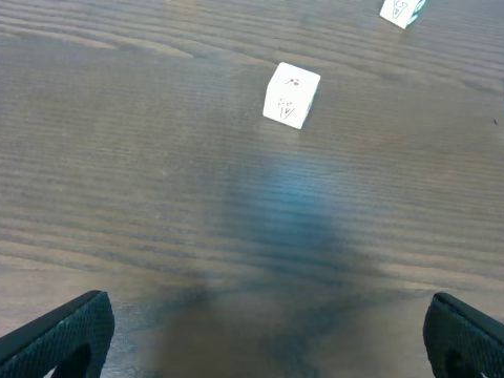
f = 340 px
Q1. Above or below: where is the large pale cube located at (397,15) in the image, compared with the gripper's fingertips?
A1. Above

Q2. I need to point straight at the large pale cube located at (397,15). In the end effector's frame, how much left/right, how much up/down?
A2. Right by 12.9 centimetres; up by 8.0 centimetres

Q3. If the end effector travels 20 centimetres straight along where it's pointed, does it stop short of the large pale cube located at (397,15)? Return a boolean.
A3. True

